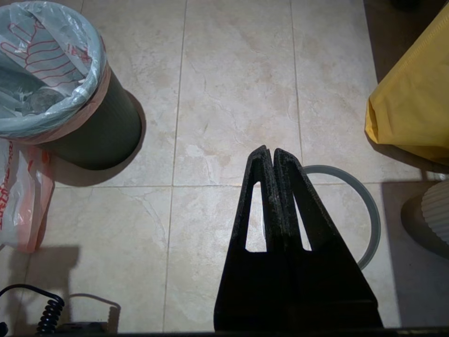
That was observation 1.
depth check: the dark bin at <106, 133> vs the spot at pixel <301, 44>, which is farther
spot at pixel <301, 44>
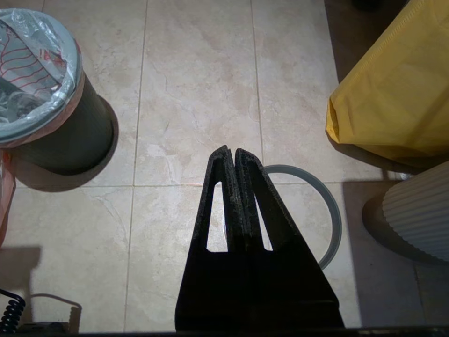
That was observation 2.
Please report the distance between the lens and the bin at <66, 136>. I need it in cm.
56.2
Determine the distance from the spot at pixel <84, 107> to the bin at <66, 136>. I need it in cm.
6.5
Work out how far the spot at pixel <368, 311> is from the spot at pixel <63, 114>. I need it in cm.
70.3
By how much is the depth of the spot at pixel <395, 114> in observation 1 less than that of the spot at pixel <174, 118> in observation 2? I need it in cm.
15.9
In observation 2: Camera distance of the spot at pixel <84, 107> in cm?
56.6
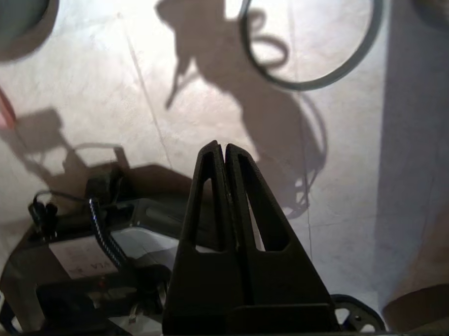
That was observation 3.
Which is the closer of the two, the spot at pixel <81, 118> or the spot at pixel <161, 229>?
spot at pixel <161, 229>
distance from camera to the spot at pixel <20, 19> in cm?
47.4
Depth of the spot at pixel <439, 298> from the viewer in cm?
101.8
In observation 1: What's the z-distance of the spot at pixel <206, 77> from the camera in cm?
78.9
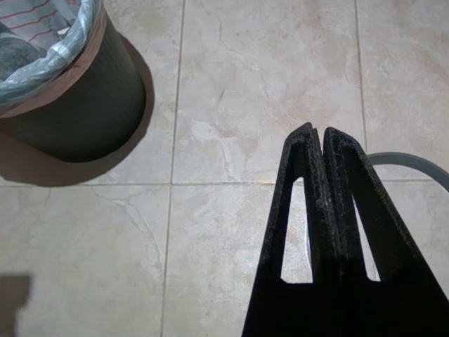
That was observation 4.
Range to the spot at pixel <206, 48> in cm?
77.5
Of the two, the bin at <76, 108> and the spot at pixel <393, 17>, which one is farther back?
spot at pixel <393, 17>
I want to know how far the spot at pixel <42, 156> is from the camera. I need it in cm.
76.8
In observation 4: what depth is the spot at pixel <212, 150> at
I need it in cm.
72.7
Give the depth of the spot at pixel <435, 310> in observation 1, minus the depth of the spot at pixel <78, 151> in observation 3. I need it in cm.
-12.9
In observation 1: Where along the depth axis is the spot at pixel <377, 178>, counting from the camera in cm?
67.0
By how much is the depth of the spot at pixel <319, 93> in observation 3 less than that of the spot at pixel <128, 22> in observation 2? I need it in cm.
14.8
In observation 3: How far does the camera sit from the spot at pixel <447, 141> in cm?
75.9
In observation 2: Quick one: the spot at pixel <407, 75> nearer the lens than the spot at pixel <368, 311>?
Yes
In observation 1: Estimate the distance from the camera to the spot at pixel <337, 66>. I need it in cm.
76.5
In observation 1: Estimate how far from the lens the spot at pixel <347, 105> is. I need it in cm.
73.2
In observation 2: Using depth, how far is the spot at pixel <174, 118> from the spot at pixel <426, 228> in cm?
56.4
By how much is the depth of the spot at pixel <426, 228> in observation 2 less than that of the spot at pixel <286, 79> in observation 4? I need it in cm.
23.8
